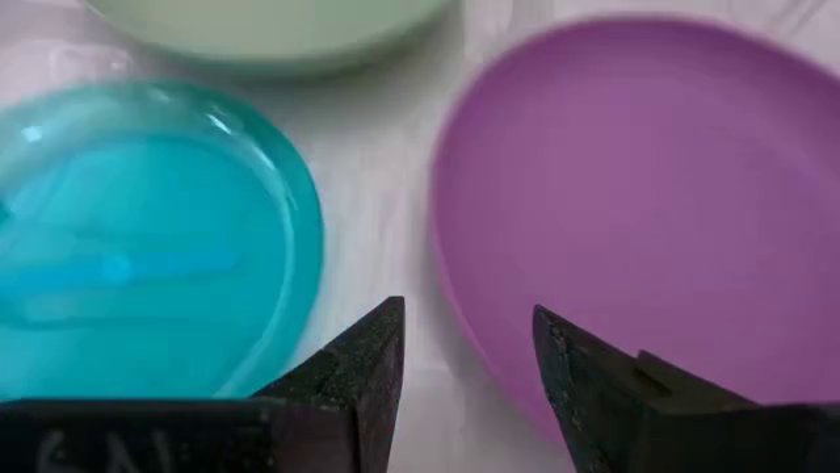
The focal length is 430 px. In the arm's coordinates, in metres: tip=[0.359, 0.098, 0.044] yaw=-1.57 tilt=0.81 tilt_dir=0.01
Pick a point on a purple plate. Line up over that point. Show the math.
Purple plate: at (643, 197)
Going straight down, the gripper lands at: (455, 347)
Gap right in the image ≈ 0.080 m
Gap up in the image ≈ 0.061 m
Image right, in the arm's axes = (cos(yaw), sin(yaw)) = (cos(-1.57), sin(-1.57)) = (0.001, -1.000)
Image up, in the arm's axes = (-sin(yaw), cos(yaw)) = (1.000, 0.001)
Move = gap right * image right + gap up * image up = 0.080 * (0.001, -1.000) + 0.061 * (1.000, 0.001) = (0.061, -0.080) m
New position = tip + move = (0.359, 0.098) + (0.061, -0.080) = (0.420, 0.018) m
Length of the move = sqrt(0.061^2 + (-0.080)^2) = 0.101 m
Already lined up (within 0.02 m)? 0.101 >= 0.02, so no
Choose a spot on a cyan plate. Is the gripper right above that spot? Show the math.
Cyan plate: at (146, 237)
Going straight down, the gripper lands at: (455, 347)
Gap right in the image ≈ -0.116 m
Gap up in the image ≈ 0.039 m
Image right, in the arm's axes = (cos(yaw), sin(yaw)) = (cos(-1.57), sin(-1.57)) = (0.001, -1.000)
Image up, in the arm's axes = (-sin(yaw), cos(yaw)) = (1.000, 0.001)
Move = gap right * image right + gap up * image up = -0.116 * (0.001, -1.000) + 0.039 * (1.000, 0.001) = (0.039, 0.116) m
New position = tip + move = (0.359, 0.098) + (0.039, 0.116) = (0.398, 0.214) m
Length of the move = sqrt(0.039^2 + 0.116^2) = 0.122 m
Lined up (within 0.02 m)? 0.122 >= 0.02, so no
